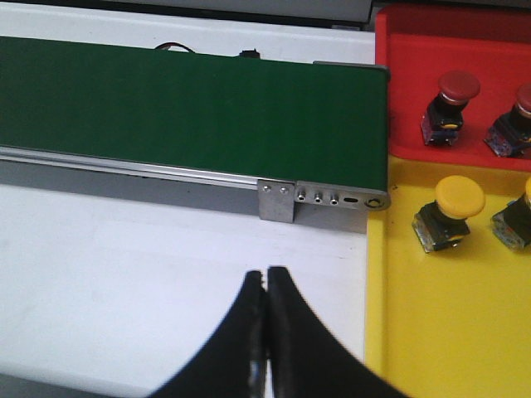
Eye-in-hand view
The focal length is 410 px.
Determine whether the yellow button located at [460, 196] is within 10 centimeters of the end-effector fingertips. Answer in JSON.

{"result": false}

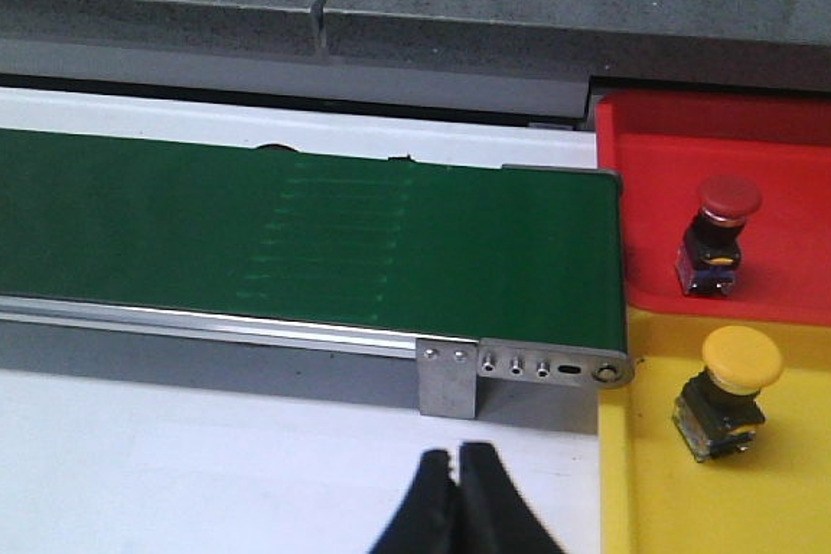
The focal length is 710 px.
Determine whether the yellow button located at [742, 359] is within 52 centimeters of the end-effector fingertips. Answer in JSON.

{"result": true}

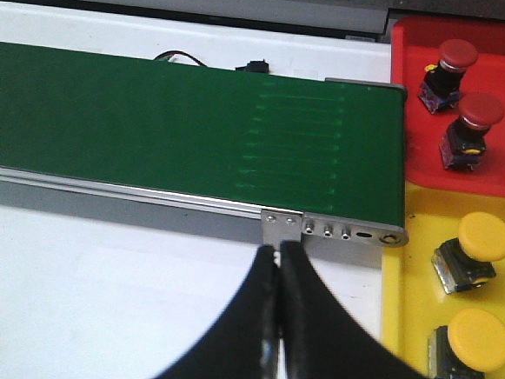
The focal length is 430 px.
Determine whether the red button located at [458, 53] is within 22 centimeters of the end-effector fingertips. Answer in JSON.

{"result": false}

